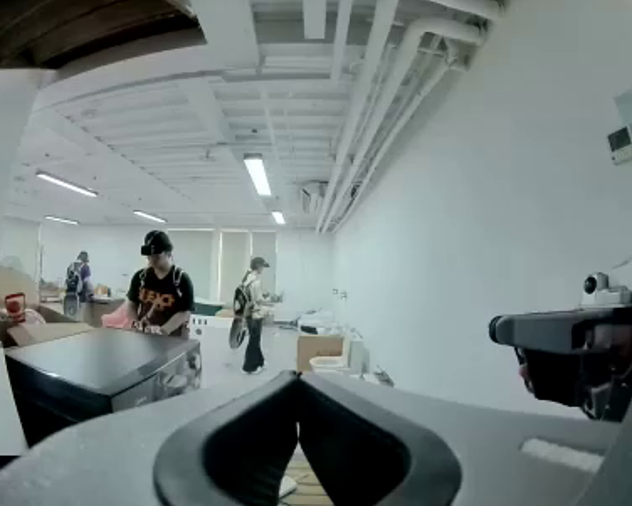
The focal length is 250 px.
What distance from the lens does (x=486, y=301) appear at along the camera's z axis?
1081mm

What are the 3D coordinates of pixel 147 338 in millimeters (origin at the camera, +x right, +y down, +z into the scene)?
(-748, 389, 962)

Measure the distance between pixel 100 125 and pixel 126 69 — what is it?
1476 millimetres

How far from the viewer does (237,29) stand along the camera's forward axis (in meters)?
1.024

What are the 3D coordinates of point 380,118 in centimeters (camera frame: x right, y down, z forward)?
(47.8, -96.9, 169.1)

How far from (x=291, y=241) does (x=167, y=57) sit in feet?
15.575

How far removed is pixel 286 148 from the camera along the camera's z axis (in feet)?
9.658

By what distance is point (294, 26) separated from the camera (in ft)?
3.923

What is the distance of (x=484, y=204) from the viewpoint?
1.105 metres

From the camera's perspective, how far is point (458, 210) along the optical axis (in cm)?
135.1

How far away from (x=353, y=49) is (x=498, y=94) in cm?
84.3

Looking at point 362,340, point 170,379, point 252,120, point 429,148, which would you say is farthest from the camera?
point 362,340

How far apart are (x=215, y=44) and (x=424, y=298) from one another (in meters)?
2.084

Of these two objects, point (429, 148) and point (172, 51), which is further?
point (429, 148)

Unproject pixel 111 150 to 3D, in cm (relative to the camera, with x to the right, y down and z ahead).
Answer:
(-265.9, -136.0, 259.4)

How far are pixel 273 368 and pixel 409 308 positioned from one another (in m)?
2.509

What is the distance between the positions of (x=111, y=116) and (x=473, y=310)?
3437 mm

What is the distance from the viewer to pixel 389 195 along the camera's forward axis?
2573 mm

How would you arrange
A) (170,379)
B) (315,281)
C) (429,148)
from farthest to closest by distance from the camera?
(315,281) → (429,148) → (170,379)

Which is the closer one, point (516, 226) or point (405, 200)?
point (516, 226)

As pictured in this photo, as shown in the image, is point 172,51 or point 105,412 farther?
point 172,51

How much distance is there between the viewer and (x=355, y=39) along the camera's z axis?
1.202 meters

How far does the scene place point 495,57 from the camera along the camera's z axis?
863mm
